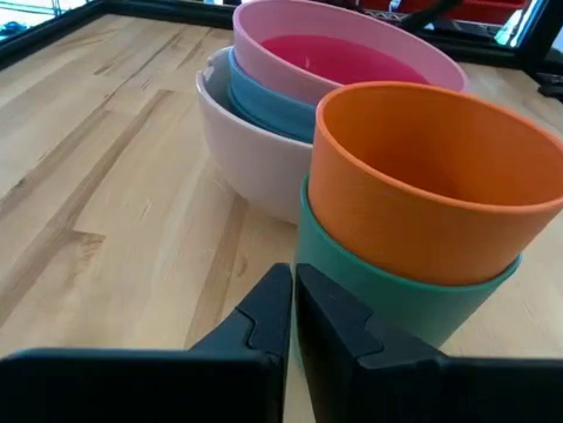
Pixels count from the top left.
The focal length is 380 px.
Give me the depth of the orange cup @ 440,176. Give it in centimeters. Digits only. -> 16.0
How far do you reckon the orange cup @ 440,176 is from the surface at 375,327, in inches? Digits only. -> 4.3
